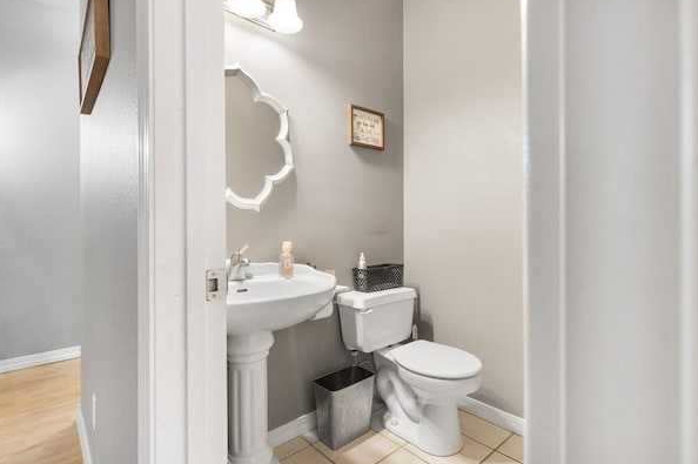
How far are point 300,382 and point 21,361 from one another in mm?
2246

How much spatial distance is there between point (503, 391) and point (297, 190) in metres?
1.47

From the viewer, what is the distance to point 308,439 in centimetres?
169

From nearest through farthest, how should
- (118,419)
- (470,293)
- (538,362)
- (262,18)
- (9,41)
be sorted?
1. (538,362)
2. (118,419)
3. (262,18)
4. (470,293)
5. (9,41)

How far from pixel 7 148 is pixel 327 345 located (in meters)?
2.62

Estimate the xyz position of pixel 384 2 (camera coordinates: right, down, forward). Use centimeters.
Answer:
(22, -140, 215)

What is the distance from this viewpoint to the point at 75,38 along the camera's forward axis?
9.03ft

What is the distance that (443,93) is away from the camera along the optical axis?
205cm

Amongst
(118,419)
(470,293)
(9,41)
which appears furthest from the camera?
(9,41)

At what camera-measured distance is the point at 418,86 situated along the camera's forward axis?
2.18m

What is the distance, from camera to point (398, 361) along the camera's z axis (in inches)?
64.8

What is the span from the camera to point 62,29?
268 cm

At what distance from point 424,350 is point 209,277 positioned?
1356 millimetres

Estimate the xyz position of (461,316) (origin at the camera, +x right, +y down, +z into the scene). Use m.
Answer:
(0.63, 0.48, 1.96)

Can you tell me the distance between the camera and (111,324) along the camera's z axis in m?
0.95

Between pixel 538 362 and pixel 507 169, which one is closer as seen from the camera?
pixel 538 362

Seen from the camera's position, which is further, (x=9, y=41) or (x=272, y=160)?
(x=9, y=41)

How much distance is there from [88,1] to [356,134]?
1.22 meters

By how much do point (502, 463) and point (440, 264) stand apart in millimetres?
991

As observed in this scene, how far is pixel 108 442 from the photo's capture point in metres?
1.01

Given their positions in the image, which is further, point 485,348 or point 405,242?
point 405,242

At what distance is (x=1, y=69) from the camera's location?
8.05ft

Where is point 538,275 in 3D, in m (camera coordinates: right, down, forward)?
(0.12, 0.03, 0.22)
